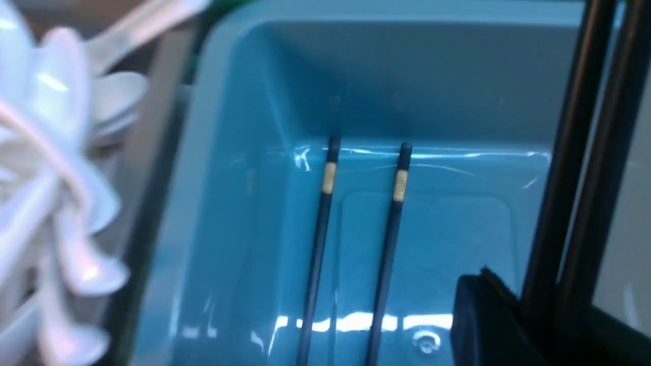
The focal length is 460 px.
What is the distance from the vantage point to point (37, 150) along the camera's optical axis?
0.20 m

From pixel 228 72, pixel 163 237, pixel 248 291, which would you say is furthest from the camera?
pixel 248 291

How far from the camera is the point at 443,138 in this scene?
271 millimetres

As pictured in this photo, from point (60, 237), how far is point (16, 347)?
45 millimetres

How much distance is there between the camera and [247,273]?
9.35 inches

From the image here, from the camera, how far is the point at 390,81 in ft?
0.79

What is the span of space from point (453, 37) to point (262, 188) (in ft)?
0.41

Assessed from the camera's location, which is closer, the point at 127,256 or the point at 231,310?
the point at 127,256

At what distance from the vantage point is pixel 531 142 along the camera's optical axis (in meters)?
0.27

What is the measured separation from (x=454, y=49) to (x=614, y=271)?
0.14m

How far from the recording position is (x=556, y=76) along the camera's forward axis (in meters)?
0.23

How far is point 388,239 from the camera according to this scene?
0.26 metres

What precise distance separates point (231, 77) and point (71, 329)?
4.71 inches

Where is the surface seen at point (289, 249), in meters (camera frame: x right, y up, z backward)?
(-0.025, -0.033, -0.261)

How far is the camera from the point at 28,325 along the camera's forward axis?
0.17 metres

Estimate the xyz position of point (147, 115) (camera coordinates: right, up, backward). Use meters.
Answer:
(-0.080, 0.033, -0.199)

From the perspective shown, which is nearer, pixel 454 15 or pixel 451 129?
pixel 454 15

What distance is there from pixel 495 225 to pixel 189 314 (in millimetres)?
165

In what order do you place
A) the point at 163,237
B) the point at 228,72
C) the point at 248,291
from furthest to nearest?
the point at 248,291, the point at 228,72, the point at 163,237

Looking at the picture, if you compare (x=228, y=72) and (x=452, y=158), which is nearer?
(x=228, y=72)

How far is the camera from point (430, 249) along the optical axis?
0.25 meters

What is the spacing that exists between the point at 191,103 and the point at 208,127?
1.4 cm

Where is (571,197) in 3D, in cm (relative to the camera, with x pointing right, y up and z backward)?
(4.0, -0.1, -7.9)
